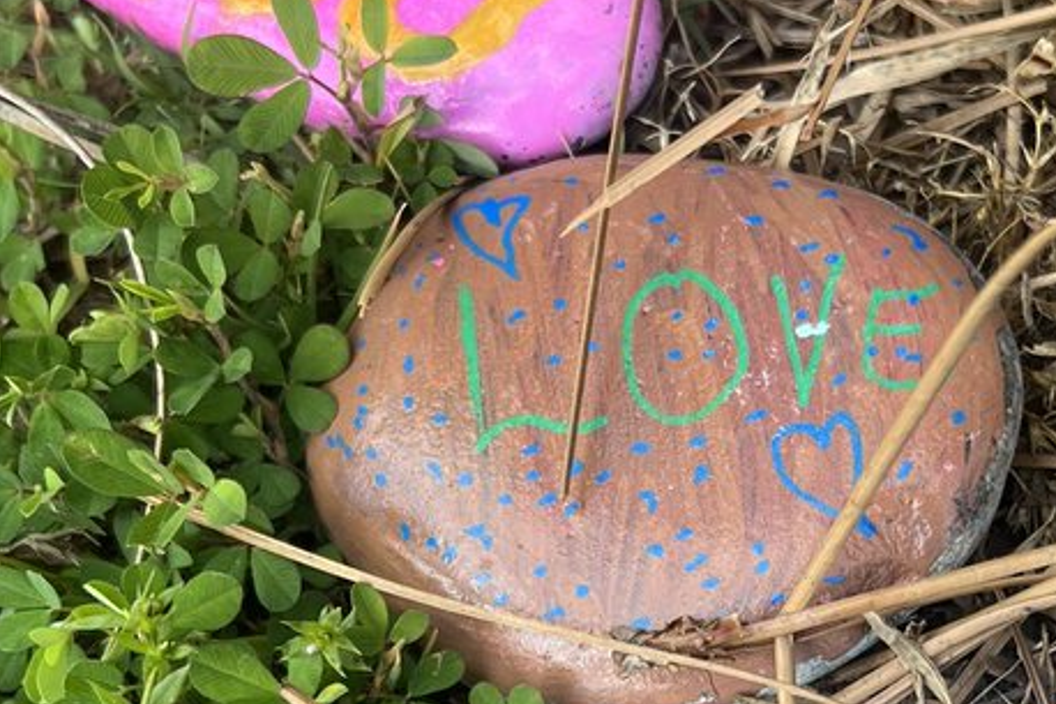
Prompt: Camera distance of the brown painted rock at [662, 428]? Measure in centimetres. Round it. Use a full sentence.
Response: The z-distance from the camera to the brown painted rock at [662, 428] is 28 cm.

